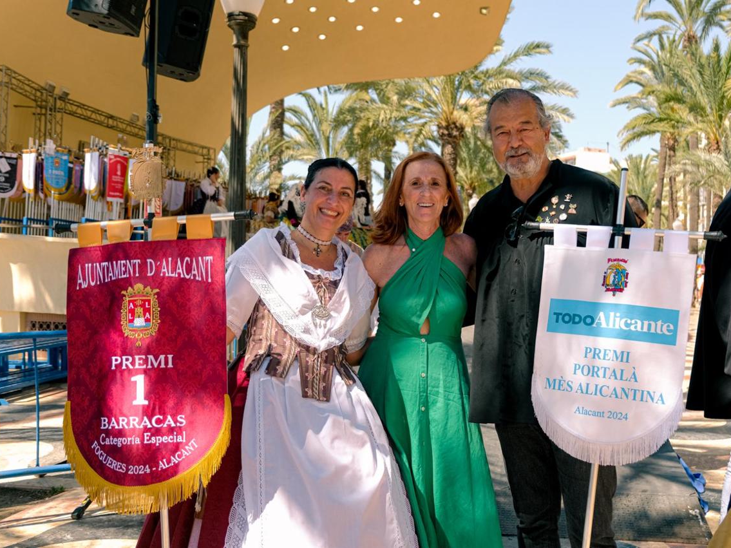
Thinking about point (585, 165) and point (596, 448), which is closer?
point (596, 448)

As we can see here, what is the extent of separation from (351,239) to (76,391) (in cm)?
743

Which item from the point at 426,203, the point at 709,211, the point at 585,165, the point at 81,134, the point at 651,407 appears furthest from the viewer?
the point at 585,165

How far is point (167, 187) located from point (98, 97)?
261 centimetres

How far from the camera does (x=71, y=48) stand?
40.5 ft

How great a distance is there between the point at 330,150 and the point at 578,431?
21739mm

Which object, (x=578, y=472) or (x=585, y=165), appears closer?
(x=578, y=472)

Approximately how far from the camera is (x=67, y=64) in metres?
12.5

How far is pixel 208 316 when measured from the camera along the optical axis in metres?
2.53

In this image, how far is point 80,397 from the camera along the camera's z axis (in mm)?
2548

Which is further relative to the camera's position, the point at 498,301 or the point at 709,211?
the point at 709,211

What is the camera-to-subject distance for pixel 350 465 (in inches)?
106

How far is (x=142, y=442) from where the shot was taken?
250 cm

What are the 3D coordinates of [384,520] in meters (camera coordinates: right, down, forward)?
(0.07, 0.95, 2.68)

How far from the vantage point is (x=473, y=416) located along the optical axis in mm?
2896

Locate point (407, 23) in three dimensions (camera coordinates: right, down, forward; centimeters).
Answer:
(77, -459, 1273)

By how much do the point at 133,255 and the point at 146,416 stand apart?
59 centimetres

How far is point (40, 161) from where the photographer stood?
393 inches

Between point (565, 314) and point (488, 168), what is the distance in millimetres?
22620

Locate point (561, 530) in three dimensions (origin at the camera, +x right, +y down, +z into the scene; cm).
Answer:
(112, 147, 398)

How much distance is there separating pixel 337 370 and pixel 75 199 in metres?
8.91

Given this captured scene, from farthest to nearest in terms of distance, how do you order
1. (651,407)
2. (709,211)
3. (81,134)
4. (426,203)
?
(709,211) > (81,134) > (426,203) > (651,407)

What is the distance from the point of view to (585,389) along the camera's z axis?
2605 mm
